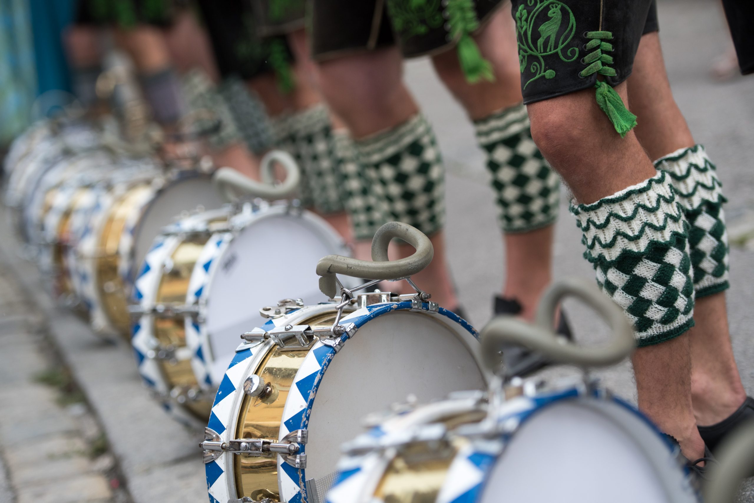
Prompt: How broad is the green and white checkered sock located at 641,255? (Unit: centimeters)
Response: The green and white checkered sock located at 641,255 has a width of 11.7 cm.

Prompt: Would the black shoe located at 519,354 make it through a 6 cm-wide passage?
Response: nope

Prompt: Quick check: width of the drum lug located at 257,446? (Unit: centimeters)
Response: The real width of the drum lug located at 257,446 is roughly 2.1 cm.

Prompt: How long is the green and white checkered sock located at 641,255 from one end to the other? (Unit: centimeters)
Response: The overall length of the green and white checkered sock located at 641,255 works out to 19.1 cm.

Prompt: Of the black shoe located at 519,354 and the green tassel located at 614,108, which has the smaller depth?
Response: Depth-wise, of the black shoe located at 519,354 and the green tassel located at 614,108, the nearer is the green tassel.

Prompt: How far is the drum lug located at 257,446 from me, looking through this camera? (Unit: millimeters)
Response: In this image, the depth of the drum lug located at 257,446 is roughly 1448 mm.

